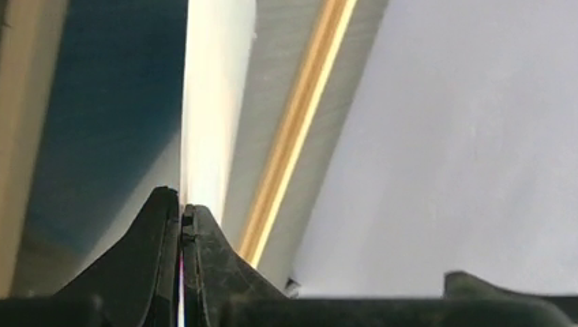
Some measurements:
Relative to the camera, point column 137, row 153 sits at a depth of 0.37 m.
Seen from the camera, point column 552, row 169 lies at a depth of 0.67 m.
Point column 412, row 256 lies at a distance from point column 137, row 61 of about 0.53 m.
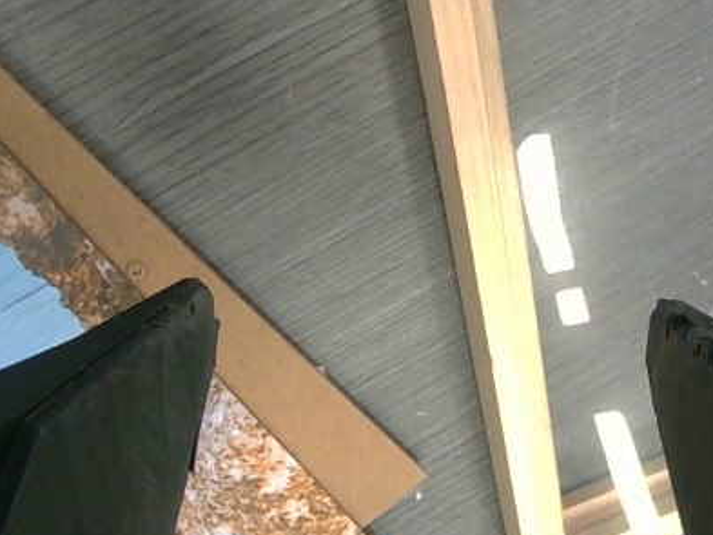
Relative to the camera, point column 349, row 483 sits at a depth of 0.25 m.
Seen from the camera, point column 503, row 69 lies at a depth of 0.21 m.
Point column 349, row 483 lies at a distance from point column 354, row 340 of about 0.05 m.
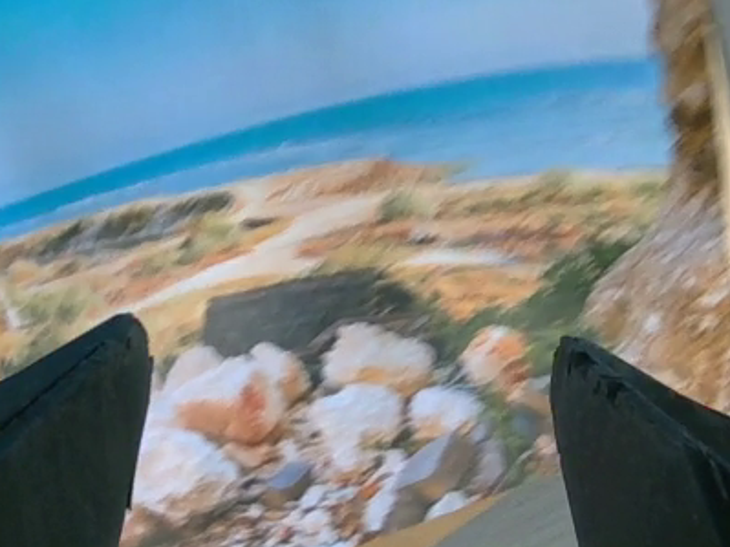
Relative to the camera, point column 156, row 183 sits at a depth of 0.32 m.
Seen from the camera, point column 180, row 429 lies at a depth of 0.35 m.
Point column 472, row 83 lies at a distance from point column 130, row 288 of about 0.17 m.
